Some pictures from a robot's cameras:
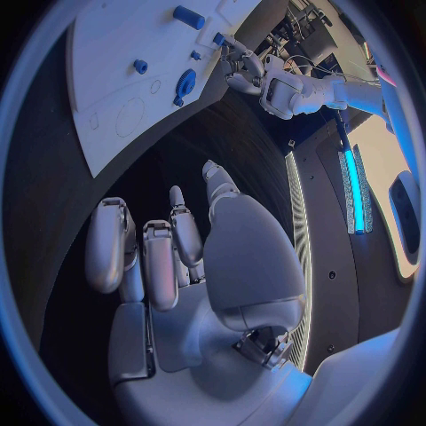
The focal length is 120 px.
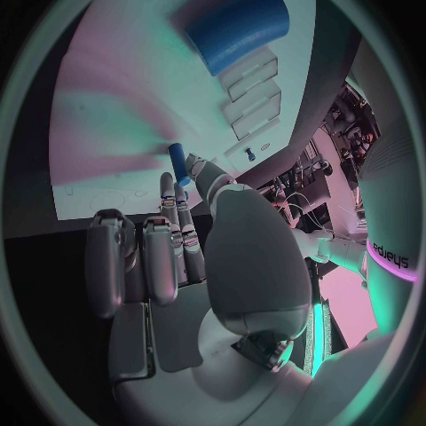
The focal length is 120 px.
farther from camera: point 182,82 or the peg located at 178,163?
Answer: The peg located at 178,163.
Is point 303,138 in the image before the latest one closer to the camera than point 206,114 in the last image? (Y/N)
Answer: N.
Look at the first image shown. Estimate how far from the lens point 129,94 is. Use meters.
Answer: About 0.117 meters.
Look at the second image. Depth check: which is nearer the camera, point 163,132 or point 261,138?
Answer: Point 163,132.
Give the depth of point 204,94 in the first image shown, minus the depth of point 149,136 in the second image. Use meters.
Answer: 0.302 meters.
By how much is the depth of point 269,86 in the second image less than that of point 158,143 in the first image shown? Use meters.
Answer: 0.258 meters.
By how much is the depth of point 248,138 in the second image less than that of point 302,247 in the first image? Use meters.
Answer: 1.421 meters.
